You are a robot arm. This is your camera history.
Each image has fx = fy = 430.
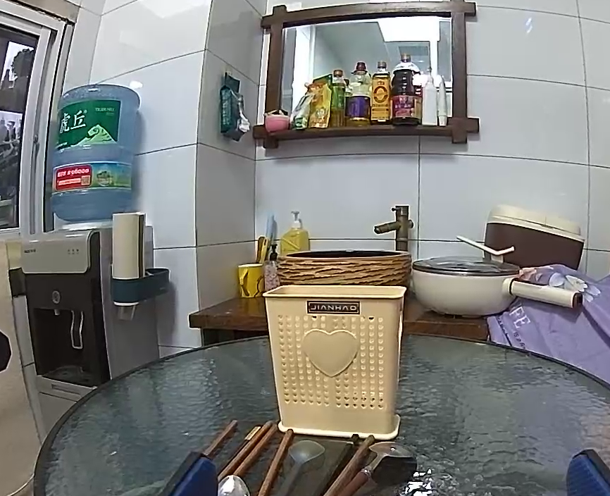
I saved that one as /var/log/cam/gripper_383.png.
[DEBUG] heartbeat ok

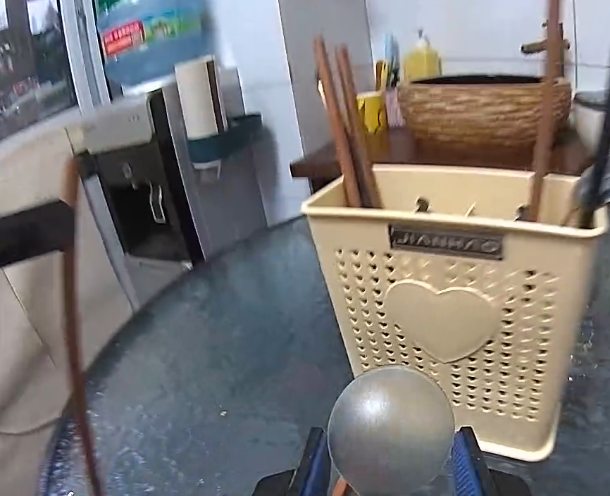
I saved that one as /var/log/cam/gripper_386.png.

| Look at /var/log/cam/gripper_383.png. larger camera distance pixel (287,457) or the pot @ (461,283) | the pot @ (461,283) |
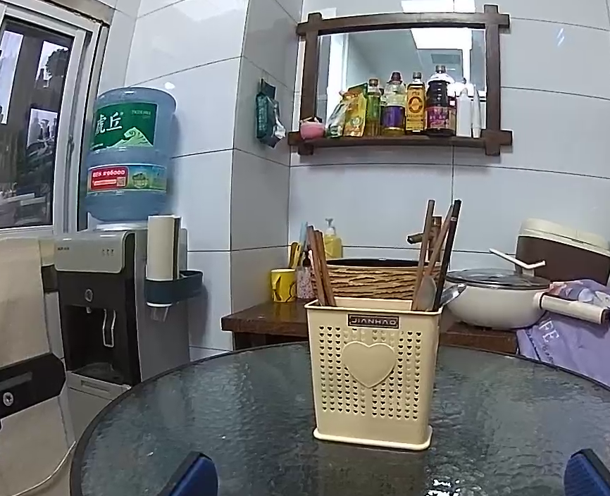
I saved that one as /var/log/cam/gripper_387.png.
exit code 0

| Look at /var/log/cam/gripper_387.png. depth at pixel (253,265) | 1.4 m |
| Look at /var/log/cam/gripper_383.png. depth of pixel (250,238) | 1.6 m |
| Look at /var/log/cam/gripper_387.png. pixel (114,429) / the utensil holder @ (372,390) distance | 0.3 m |
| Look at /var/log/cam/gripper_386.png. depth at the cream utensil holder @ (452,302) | 0.2 m |
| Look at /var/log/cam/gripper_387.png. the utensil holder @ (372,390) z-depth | 0.4 m |
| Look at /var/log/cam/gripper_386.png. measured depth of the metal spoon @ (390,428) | 0.1 m |
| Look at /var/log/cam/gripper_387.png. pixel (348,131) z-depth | 1.5 m |
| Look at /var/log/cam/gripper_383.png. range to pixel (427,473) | 0.3 m |
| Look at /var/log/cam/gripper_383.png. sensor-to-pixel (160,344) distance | 1.3 m |
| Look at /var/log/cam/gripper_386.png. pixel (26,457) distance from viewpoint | 0.9 m |
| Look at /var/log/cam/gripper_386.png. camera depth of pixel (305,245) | 0.6 m |
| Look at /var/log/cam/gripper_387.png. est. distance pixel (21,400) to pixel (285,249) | 1.5 m |
